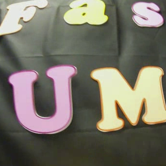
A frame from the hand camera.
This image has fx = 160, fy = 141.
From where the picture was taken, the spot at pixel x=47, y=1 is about 0.758 m away.
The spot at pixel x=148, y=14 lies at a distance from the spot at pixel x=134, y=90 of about 0.502 m.
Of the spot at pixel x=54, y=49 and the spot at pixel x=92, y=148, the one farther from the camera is the spot at pixel x=54, y=49.
